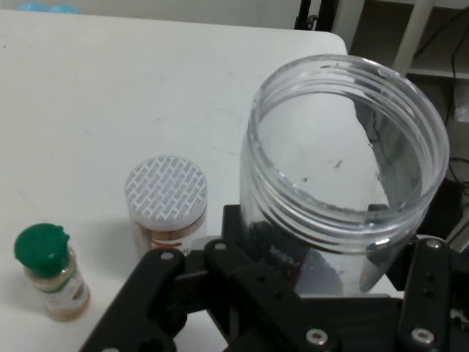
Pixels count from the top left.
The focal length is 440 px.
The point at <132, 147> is 0 mm above the table.
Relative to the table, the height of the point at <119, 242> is 0 mm.
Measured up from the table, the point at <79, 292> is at 31 mm.
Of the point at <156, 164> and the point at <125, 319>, the point at <156, 164> is lower.
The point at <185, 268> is 262 mm above the table.
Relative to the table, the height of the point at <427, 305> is 290 mm.
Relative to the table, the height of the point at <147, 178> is 117 mm.
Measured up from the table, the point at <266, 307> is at 291 mm.
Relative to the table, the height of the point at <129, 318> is 285 mm.
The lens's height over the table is 389 mm.
